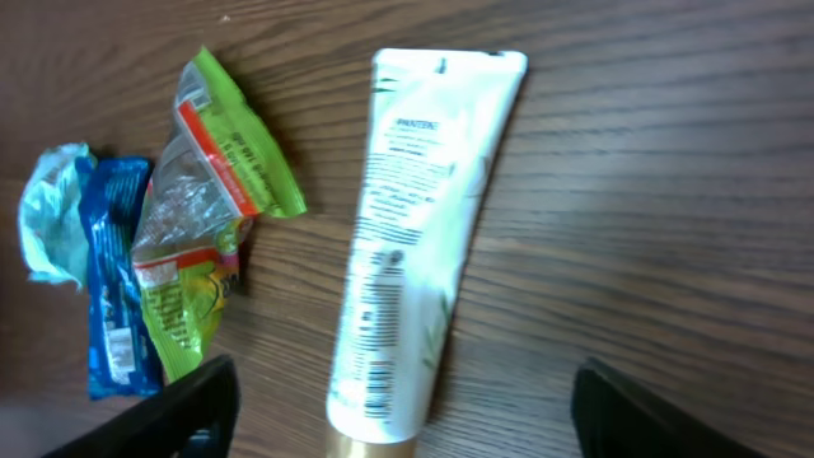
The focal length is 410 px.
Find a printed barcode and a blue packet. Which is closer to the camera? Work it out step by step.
Printed barcode: pixel (379, 373), depth ≈ 18.4 cm
Blue packet: pixel (122, 356), depth ≈ 31.9 cm
Depths: 18.4 < 31.9
Closer to the camera: printed barcode
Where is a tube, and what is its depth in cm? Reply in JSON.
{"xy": [445, 90], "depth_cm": 19.3}
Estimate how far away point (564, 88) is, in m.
0.188
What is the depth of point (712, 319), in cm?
16.9
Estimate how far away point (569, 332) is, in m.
0.195
